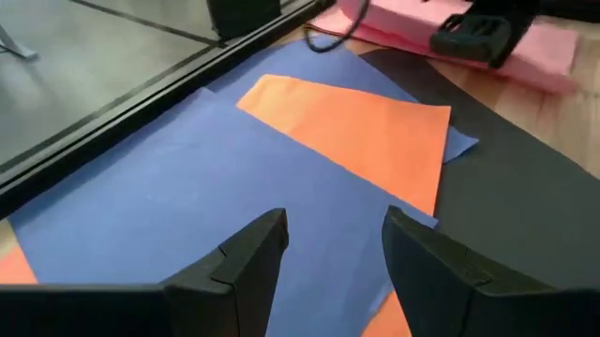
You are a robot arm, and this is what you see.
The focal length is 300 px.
### Aligning with the blue sheet at (336, 68). Lateral correction? Vertical correction? A rough figure will do.
Right 3cm, then up 5cm.

### Estimate the left/right move needed to align the gripper with the pink sheet at (403, 21). A rough figure will do.
Right 12cm.

### How far is the blue paper at (157, 200) from me, looking through this camera? A rough figure will do.
~28cm.

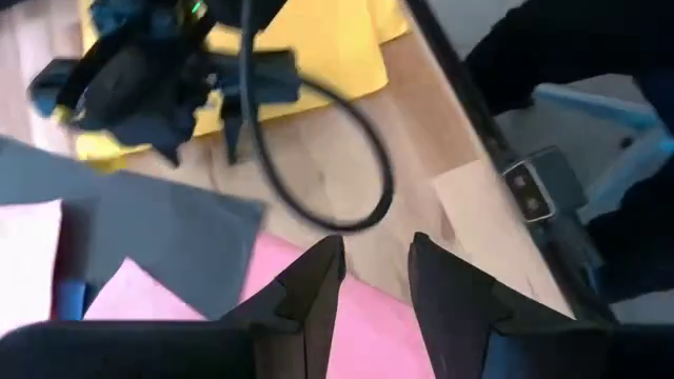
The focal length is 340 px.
### Aligning with the yellow sheet at (333, 31). Lateral correction? Vertical correction? A rough figure will do.
Left 2cm, then up 9cm.

### Estimate the left/right move needed to align the gripper with the dark grey sheet at (183, 227). A rough figure will do.
Left 15cm.

### How far is the dark grey sheet at (183, 227) from me, looking through this camera? A rough figure will do.
~31cm.

